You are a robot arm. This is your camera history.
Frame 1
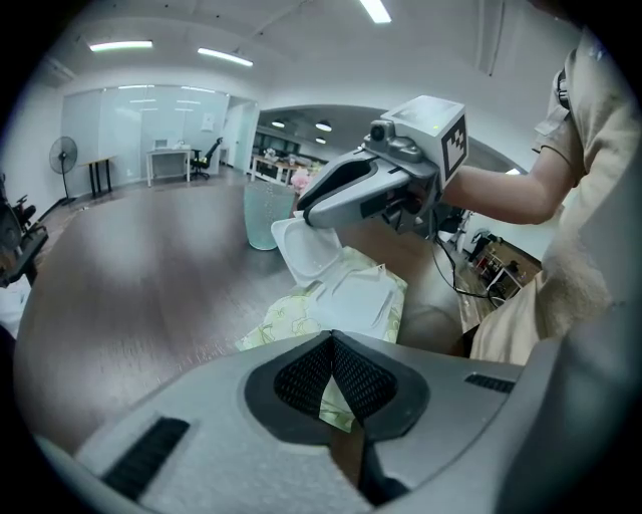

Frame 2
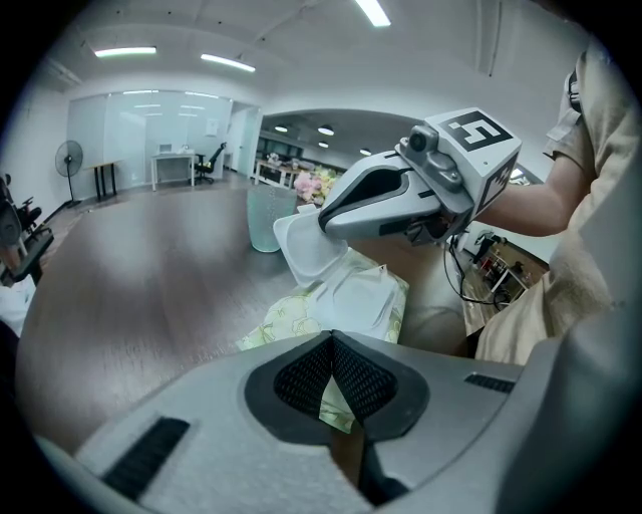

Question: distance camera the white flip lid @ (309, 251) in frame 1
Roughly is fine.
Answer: 14 cm

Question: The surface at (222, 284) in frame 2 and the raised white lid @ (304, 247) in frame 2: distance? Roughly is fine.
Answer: 12 cm

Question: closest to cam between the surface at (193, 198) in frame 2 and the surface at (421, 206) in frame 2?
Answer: the surface at (421, 206) in frame 2

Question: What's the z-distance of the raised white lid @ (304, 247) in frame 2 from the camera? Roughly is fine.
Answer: 13 cm

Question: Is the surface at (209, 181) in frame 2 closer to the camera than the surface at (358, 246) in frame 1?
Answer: no

